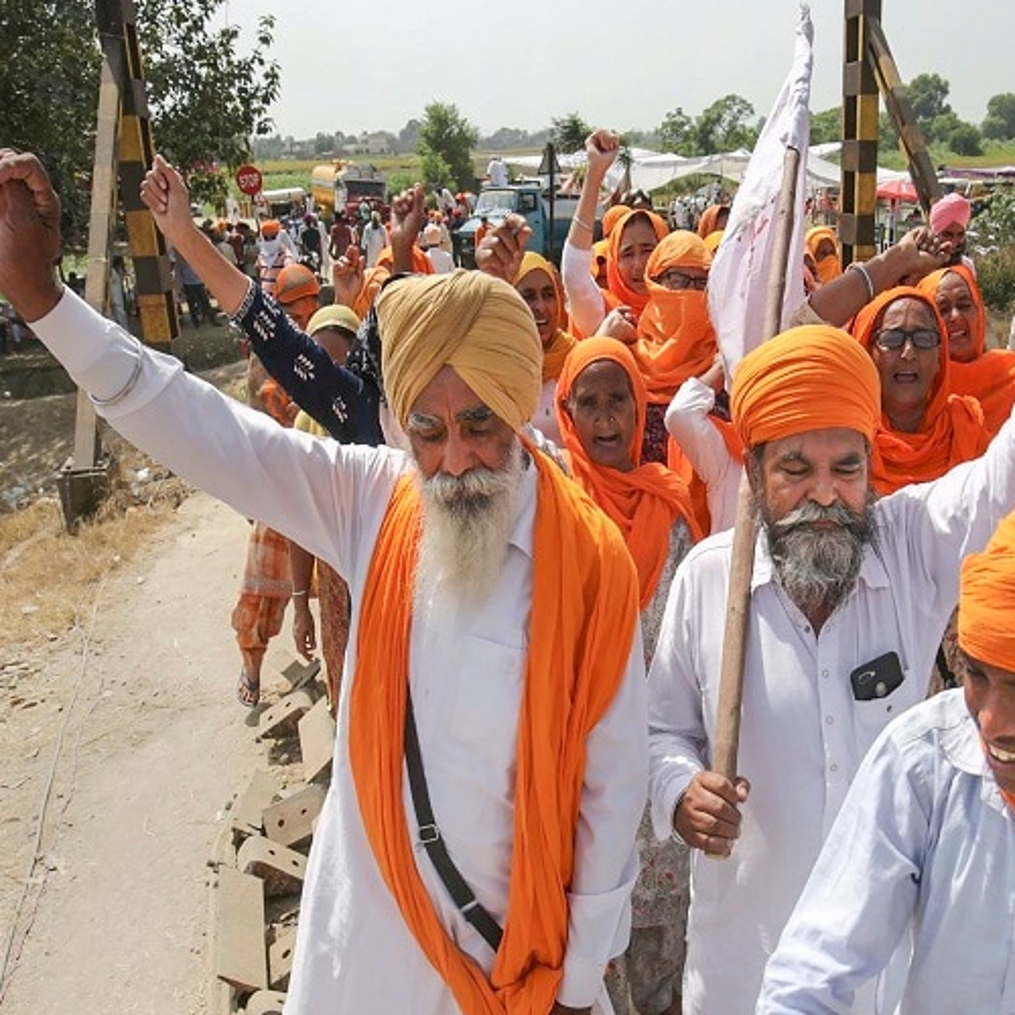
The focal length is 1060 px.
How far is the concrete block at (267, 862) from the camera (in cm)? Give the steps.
Opposite edges: (236, 853), (303, 883)
True span ≈ 25.9 cm
Span in the image = sqrt((303 - 236)^2 + (883 - 853)^2) = 73 px
Depth = focal length * true span / span in the image = 1060 * 25.9 / 73 = 376.1 cm
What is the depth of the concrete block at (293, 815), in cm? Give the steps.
Opposite edges: (262, 813), (319, 813)
True span ≈ 21.5 cm
Span in the image = 319 - 262 = 57 px
Depth = focal length * true span / span in the image = 1060 * 21.5 / 57 = 399.8 cm
